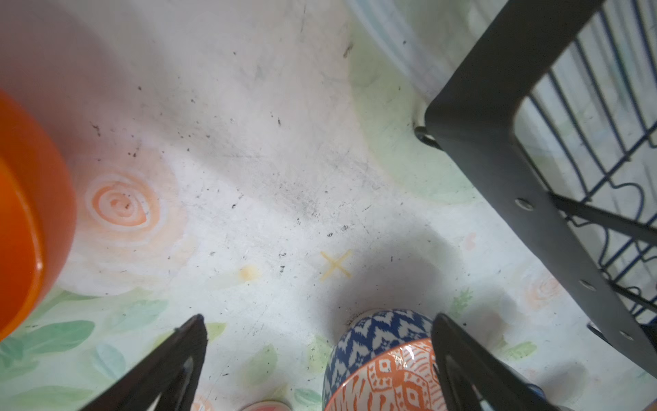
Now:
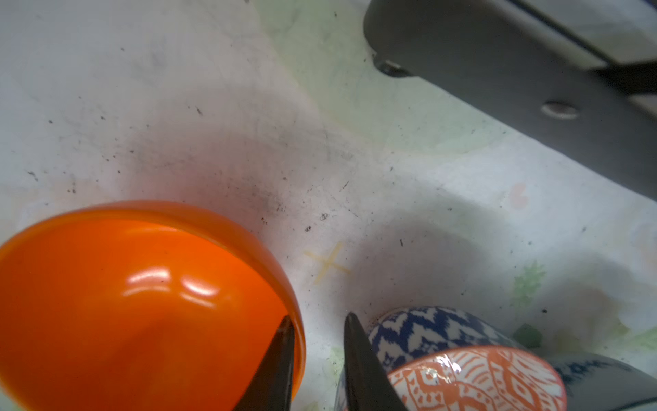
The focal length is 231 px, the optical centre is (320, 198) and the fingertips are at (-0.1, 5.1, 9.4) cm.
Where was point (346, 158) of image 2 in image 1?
[374, 188]
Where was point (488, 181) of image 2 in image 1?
[456, 227]
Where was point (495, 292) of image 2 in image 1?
[439, 306]
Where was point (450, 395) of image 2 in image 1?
[397, 380]
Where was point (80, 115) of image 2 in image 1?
[172, 92]
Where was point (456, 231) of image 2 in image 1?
[428, 258]
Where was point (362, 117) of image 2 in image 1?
[394, 162]
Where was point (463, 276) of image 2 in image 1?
[423, 291]
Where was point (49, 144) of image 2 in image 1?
[129, 107]
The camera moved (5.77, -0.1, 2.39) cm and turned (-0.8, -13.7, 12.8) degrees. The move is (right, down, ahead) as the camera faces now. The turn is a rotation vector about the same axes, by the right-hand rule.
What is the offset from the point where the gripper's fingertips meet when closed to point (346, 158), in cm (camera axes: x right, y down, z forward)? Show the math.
Same point in image 1: (374, 188)
Lens distortion: small
Corrected for the turn = (374, 188) rotated by (0.8, 13.7, -12.8) degrees = (432, 164)
Parallax in x = 432 − 346 = 86 px
Pixels from centre = 432 − 320 = 112 px
Depth = (focal length × move right − pixels from centre × move ahead) ÷ parallax = (231 × 5.77 − 112 × 2.39) ÷ 86 = (1332.87 − 267.68) ÷ 86 = 1065.19 ÷ 86 = 12.4 cm
Right of the camera = (x − centre x) × depth ÷ focal length = (346 − 320) × 12.4 ÷ 231 = 1.4 cm
Down from the camera = (y − centre y) × depth ÷ focal length = (158 − 198) × 12.4 ÷ 231 = -2.1 cm
Offset = (right, down, depth) − fingertips = (1.4, -2.1, 12.4) − (-0.1, 5.1, 9.4) = (1.5, -7.2, 3.0) cm
Would the fingertips close on that exact spot? no
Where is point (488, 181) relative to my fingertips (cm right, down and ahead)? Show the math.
Same point in image 1: (456, 227)
Lens distortion: small
Corrected for the turn = (456, 227) rotated by (0.8, 13.7, -12.8) degrees = (548, 185)
Parallax in x = 548 − 488 = 60 px
Pixels from centre = 548 − 320 = 228 px
Depth = (focal length × move right − pixels from centre × move ahead) ÷ parallax = (231 × 5.77 − 228 × 2.39) ÷ 60 = (1332.87 − 544.92) ÷ 60 = 787.95 ÷ 60 = 13.1 cm
Right of the camera = (x − centre x) × depth ÷ focal length = (488 − 320) × 13.1 ÷ 231 = 9.5 cm
Down from the camera = (y − centre y) × depth ÷ focal length = (181 − 198) × 13.1 ÷ 231 = -1.0 cm
Offset = (right, down, depth) − fingertips = (9.5, -1.0, 13.1) − (-0.1, 5.1, 9.4) = (9.6, -6.1, 3.7) cm
Would the fingertips close on that exact spot? no
